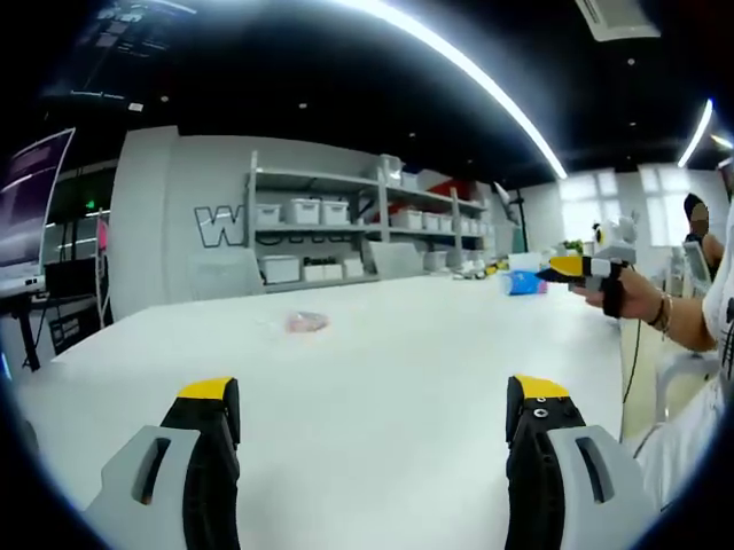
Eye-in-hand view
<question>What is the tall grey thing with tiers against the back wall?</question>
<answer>It is a metal shelving unit holding storage bins.</answer>
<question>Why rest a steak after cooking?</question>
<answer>To keep its juices in</answer>
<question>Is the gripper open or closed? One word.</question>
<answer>Open</answer>
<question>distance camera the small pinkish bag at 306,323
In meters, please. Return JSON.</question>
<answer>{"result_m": 0.48}</answer>
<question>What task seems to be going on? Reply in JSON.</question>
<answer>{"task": "picking up or moving items on a table with a gripper"}</answer>
